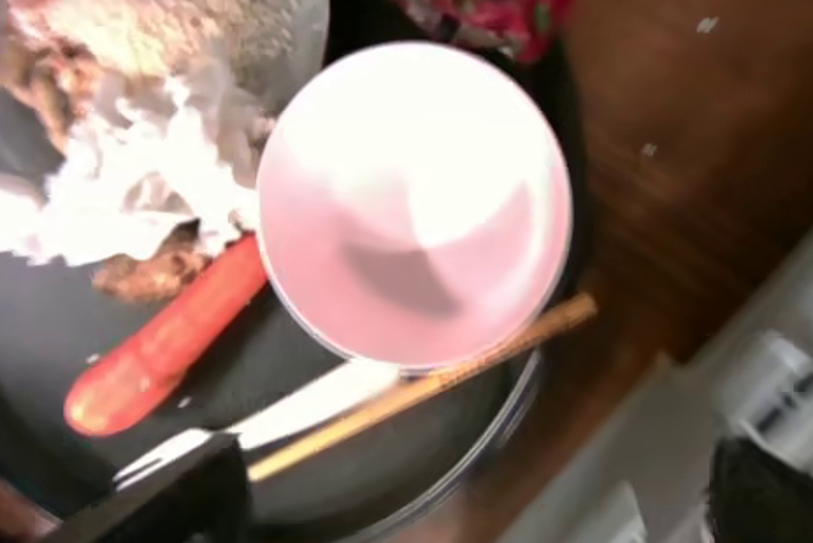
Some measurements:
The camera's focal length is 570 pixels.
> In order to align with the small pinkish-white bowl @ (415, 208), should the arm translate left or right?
left
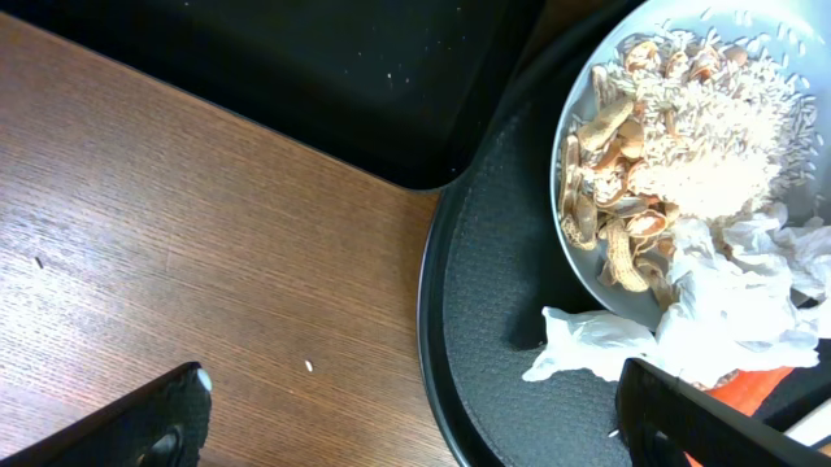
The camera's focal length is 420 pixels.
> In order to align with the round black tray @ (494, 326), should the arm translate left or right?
right
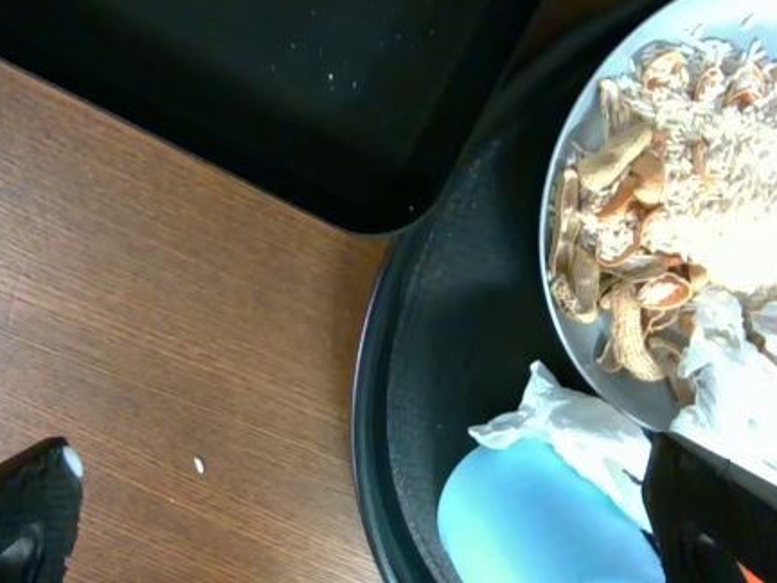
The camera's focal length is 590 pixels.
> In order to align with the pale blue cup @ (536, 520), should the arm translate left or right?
right
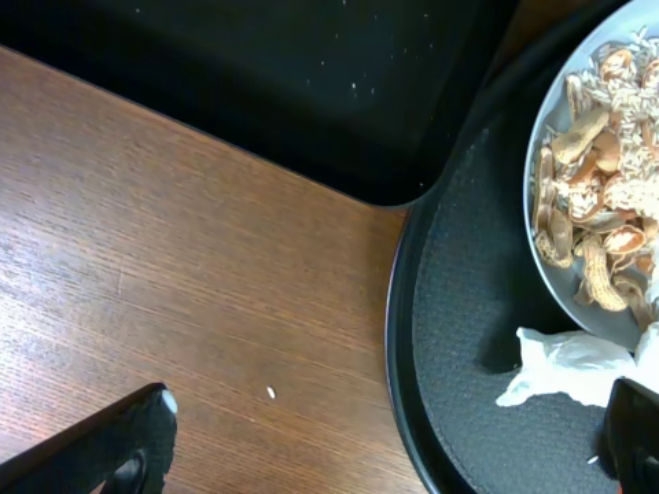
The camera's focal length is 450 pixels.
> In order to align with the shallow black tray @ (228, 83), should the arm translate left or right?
left
